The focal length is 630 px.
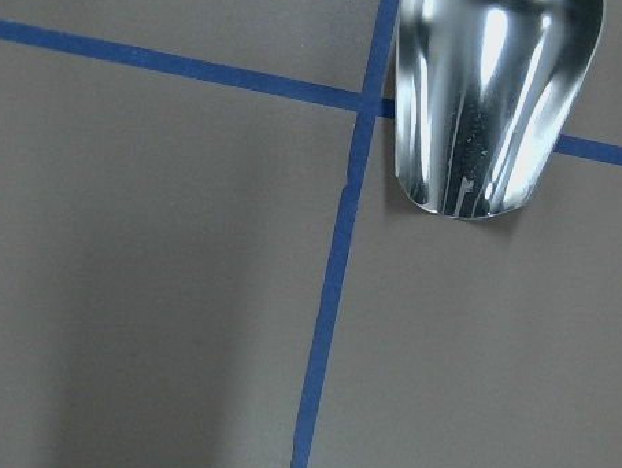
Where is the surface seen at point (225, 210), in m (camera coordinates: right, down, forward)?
(-0.044, -0.012, 0.332)

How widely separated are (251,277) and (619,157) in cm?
20.6

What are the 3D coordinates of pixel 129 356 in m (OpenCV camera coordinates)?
(-0.093, 0.063, 0.332)

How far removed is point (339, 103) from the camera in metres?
0.332

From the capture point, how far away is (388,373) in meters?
0.329

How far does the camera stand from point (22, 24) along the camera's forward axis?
0.335 m

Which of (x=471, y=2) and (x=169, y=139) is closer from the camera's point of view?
(x=471, y=2)

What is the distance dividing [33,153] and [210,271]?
0.352ft

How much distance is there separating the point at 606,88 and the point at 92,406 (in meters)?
0.316

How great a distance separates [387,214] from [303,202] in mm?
44

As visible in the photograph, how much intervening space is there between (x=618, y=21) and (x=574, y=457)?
23.4 cm

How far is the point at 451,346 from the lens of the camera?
1.079 ft

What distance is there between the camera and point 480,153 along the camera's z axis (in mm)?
302

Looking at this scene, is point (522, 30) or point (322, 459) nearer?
point (522, 30)

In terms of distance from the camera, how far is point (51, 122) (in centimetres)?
33.4

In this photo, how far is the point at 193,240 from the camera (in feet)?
1.089

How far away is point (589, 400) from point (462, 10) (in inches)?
8.32

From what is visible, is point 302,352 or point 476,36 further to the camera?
point 302,352

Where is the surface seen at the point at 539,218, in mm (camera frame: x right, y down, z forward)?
(121, -8, 328)

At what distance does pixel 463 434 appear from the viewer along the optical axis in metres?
0.329

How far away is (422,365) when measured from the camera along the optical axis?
1.080 feet
